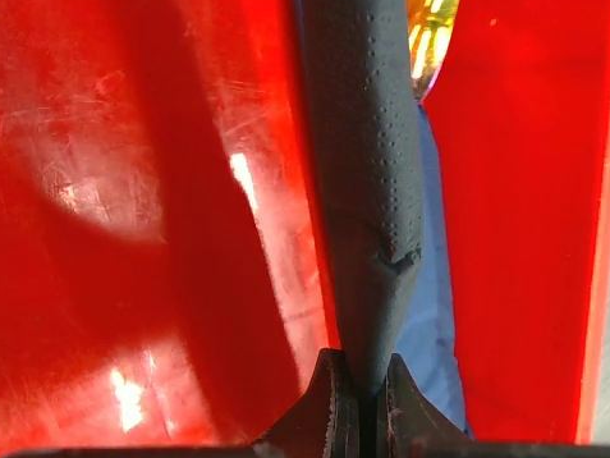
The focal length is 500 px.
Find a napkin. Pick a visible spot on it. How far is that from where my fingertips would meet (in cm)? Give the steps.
Where the fingertips would meet: at (365, 360), depth: about 14.9 cm
Napkin: at (363, 155), depth: about 8.6 cm
Forward = object depth - fingertip depth = 8.6 - 14.9 = -6.3 cm
Right of the fingertips: about 0.1 cm
Down from the fingertips: about -4.3 cm
Distance = sqrt(forward^2 + right^2 + down^2) = sqrt((-6.3)^2 + 0.1^2 + (-4.3)^2) = 7.6 cm
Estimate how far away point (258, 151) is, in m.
0.160
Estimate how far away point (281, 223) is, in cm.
17.3
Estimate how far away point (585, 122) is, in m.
0.161
